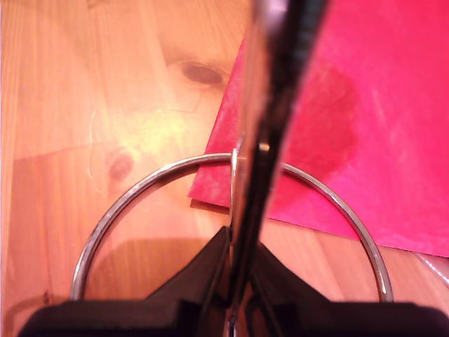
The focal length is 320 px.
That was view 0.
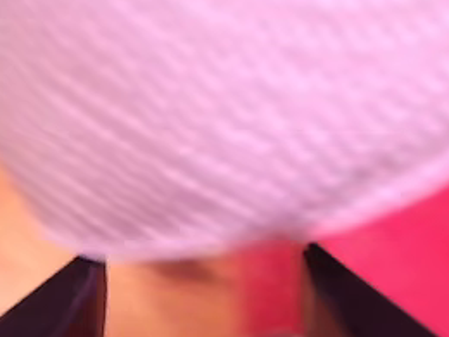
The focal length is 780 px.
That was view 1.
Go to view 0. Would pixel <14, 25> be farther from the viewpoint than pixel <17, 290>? yes
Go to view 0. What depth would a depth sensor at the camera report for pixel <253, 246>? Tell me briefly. Approximately 110 mm.
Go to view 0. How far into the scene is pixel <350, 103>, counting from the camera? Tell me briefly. Somewhere near 194 mm.
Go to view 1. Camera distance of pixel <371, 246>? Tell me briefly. 391 mm, roughly.
